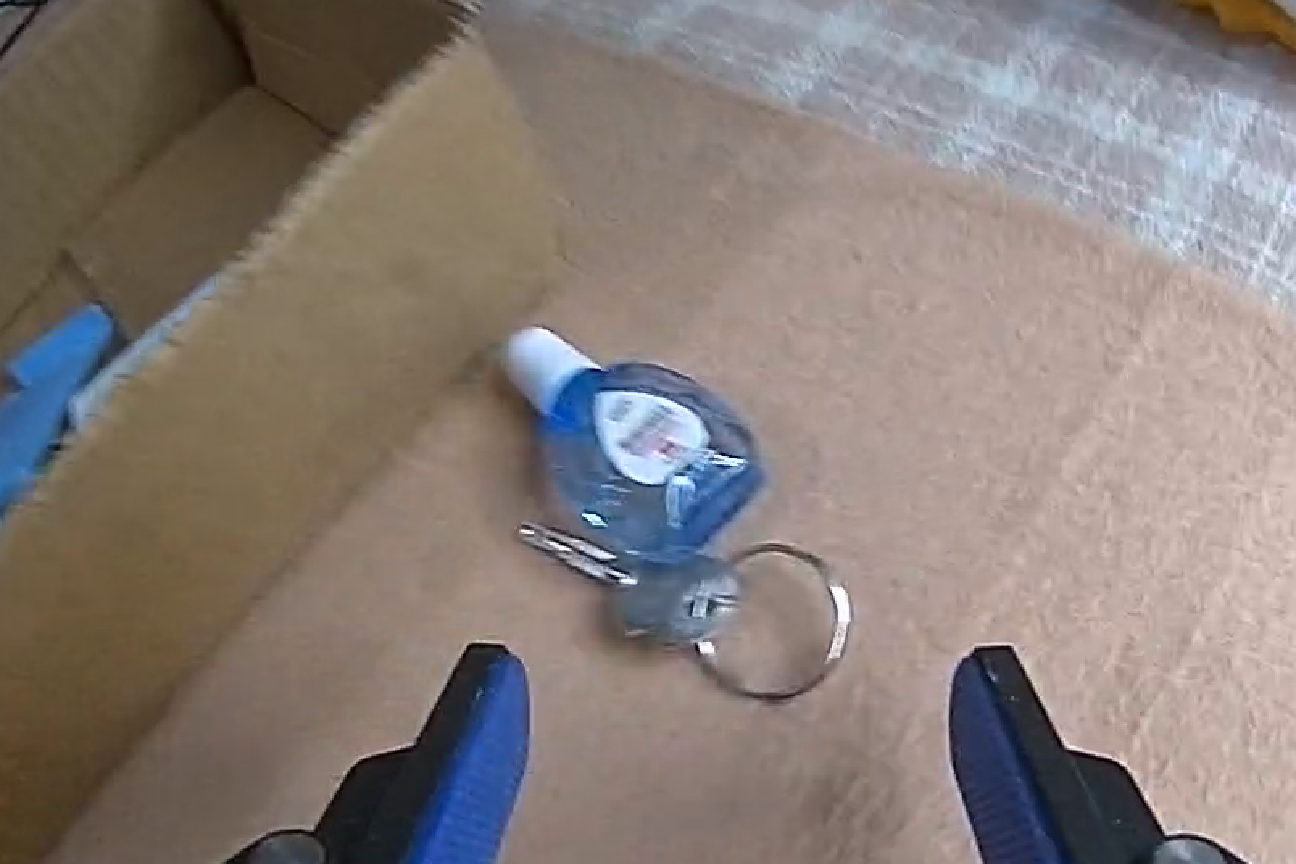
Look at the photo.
Teleop here, how wide is the small blue eye-drop bottle seen at (653, 465) so I can set the jaws?
roughly 3.1 centimetres
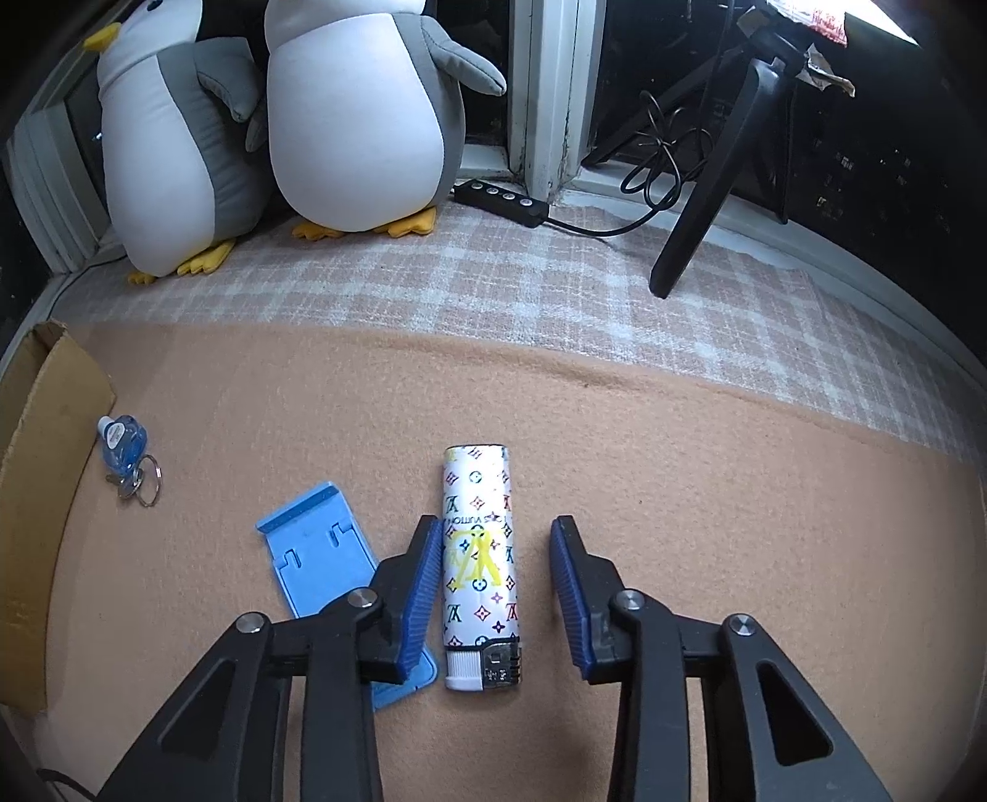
Teleop here, how wide is the white lighter seen at (481, 636) so I can set the jaws?
roughly 2.2 centimetres
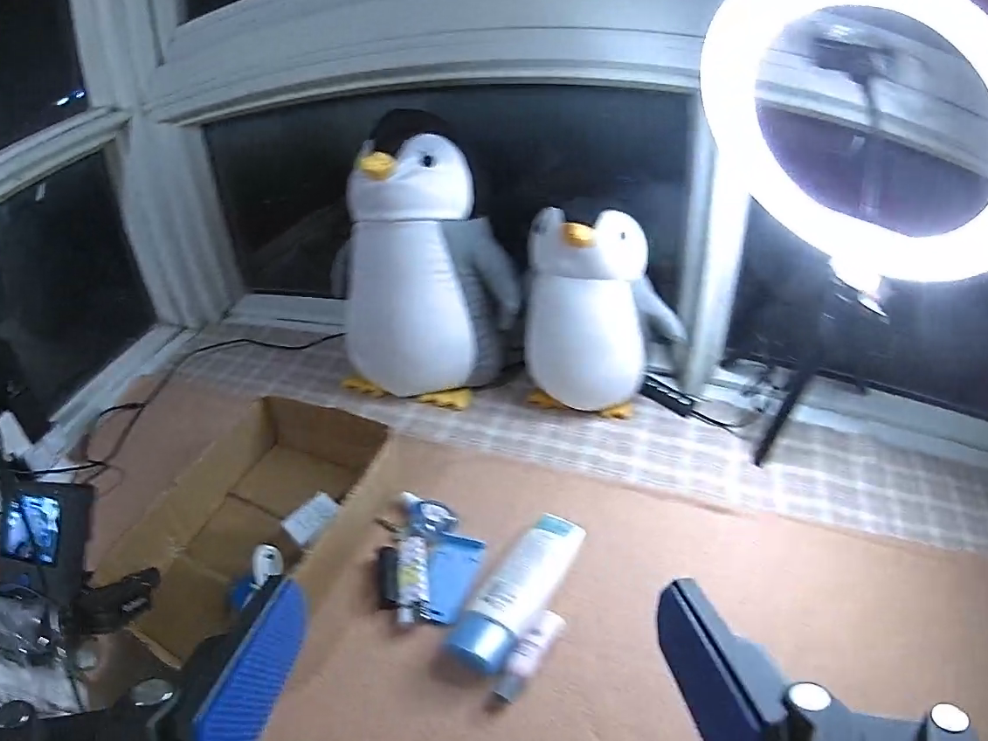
Teleop here, how wide is the small bottle seen at (531, 571) so I can set the jaws?
roughly 4.5 centimetres
